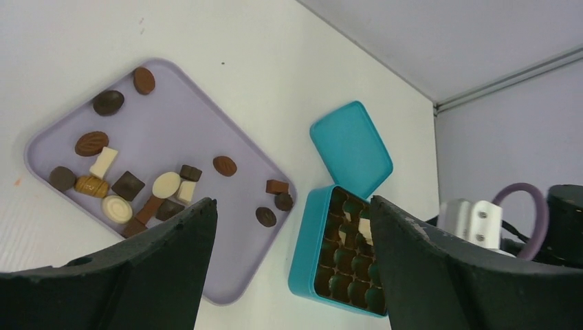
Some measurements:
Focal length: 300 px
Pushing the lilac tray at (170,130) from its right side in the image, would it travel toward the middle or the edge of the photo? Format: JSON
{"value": "the edge"}
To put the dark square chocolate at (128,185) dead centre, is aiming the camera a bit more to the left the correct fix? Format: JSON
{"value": "yes"}
